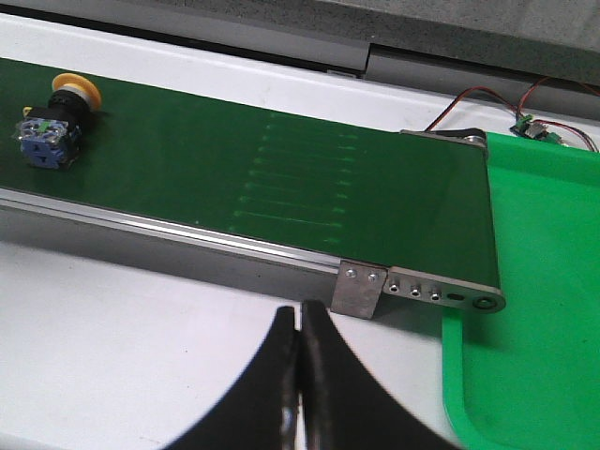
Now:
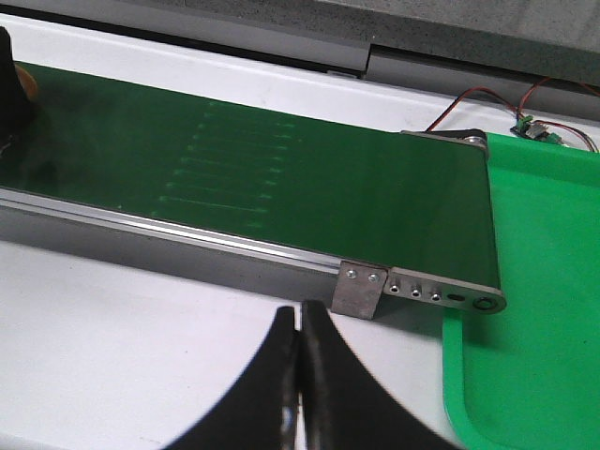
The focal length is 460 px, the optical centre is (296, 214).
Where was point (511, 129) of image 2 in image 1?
[511, 129]
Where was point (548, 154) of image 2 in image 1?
[548, 153]
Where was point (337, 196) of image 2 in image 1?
[336, 196]
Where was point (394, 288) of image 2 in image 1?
[393, 287]
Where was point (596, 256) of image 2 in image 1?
[596, 255]
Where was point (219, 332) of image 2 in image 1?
[220, 331]
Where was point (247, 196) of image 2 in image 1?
[248, 196]
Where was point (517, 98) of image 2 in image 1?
[516, 98]
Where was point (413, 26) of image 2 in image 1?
[413, 26]
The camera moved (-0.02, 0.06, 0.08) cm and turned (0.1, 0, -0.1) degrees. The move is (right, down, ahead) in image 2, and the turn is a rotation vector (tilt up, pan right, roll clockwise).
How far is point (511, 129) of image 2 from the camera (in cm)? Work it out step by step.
Match in image 1: (511, 129)
Lens distortion: small
Corrected for the turn = (511, 129) rotated by (-0.1, 0, 0.1) degrees = (511, 130)
Parallax in y = 130 - 129 = 1 px, too small to triangulate
Depth ≈ 53.8 cm
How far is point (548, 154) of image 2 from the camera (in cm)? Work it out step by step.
Match in image 1: (548, 153)
Lens distortion: small
Corrected for the turn = (548, 153) rotated by (-0.1, 0, 0.1) degrees = (548, 154)
Parallax in x = 548 - 548 = 0 px, too small to triangulate
Depth ≈ 47.1 cm
